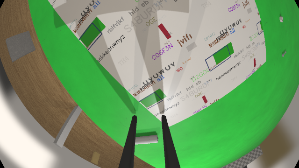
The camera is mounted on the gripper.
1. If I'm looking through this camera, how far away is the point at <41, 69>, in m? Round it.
1.00 m
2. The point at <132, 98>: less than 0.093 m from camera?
no
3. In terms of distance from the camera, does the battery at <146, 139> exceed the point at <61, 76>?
yes
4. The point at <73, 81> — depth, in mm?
113 mm
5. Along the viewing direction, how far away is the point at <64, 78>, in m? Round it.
0.11 m
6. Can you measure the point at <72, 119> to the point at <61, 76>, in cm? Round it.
146 cm
